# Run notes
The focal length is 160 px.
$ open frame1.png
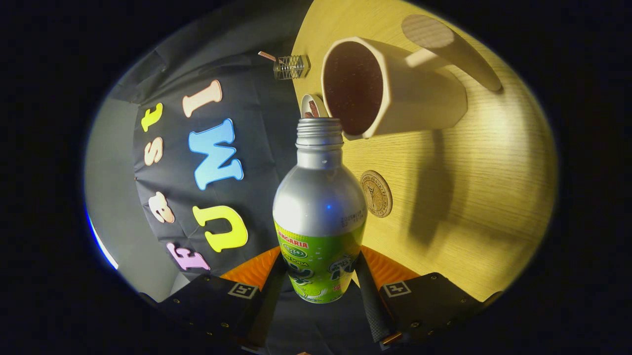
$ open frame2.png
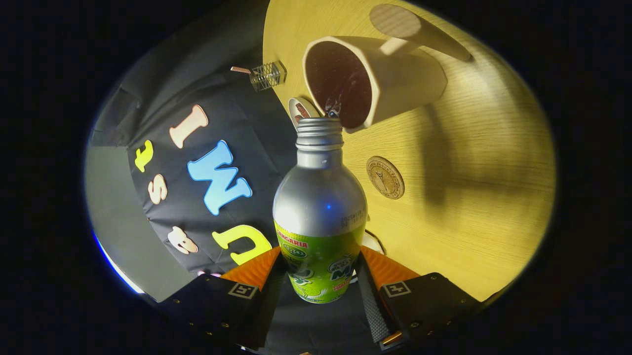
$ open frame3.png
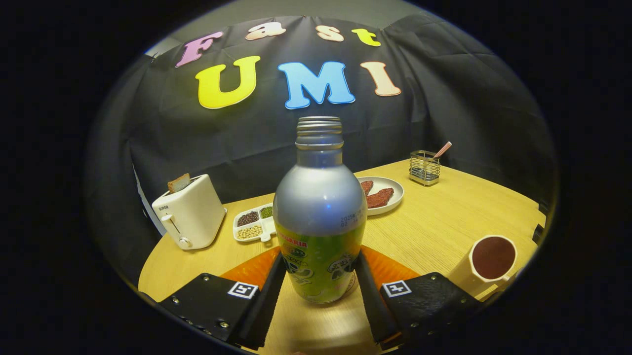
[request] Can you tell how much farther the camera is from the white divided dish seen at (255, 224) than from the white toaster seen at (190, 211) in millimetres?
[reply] 98 mm.
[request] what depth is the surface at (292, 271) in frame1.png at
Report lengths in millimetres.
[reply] 113 mm.
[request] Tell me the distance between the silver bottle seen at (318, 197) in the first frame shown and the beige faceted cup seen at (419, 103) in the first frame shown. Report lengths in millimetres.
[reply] 90 mm.
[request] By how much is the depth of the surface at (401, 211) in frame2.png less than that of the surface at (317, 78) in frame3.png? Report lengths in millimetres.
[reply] 249 mm.
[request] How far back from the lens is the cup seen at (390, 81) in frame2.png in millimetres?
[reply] 71 mm.
